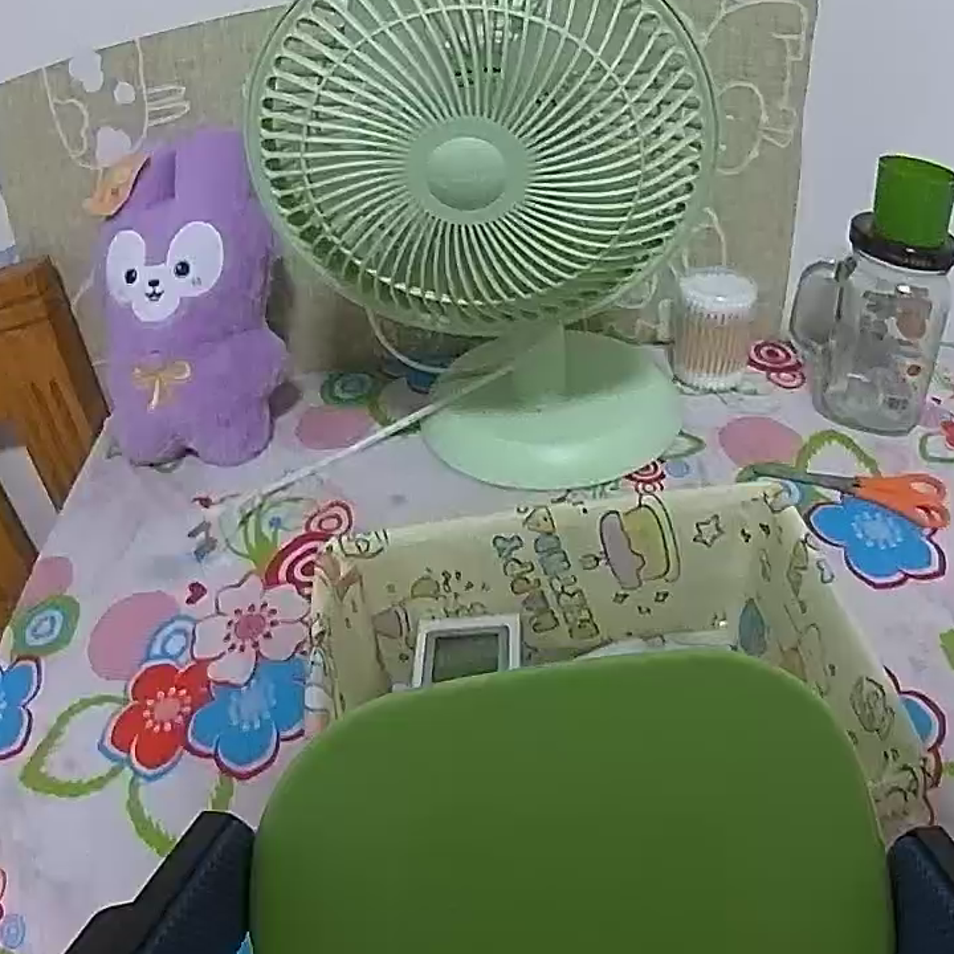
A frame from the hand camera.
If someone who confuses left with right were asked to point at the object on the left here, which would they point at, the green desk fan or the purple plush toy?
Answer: the green desk fan
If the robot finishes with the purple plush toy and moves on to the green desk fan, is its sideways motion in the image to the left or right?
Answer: right
